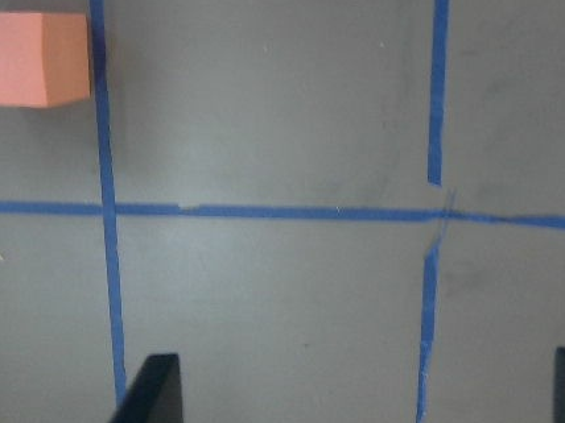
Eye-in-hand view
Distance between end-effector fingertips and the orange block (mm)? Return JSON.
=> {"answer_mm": 326}
